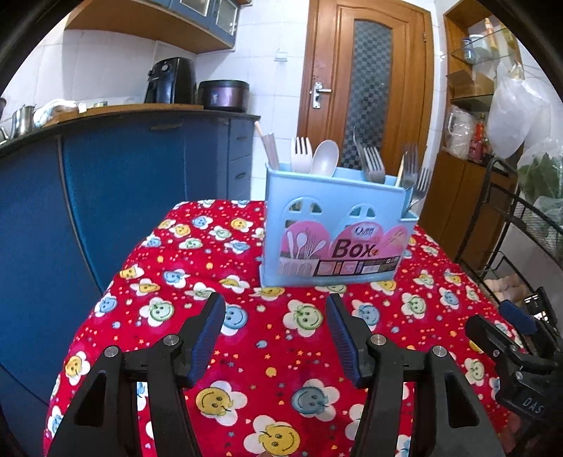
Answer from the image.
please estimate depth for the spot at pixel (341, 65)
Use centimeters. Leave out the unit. 97.0
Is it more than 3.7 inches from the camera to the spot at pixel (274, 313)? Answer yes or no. yes
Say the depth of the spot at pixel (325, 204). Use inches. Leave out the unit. 7.9
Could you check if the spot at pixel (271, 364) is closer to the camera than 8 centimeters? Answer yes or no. no
